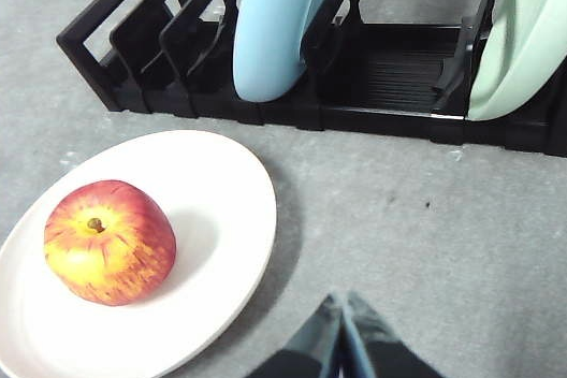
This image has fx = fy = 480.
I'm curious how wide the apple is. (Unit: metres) 0.076 meters
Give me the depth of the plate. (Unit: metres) 0.355 meters
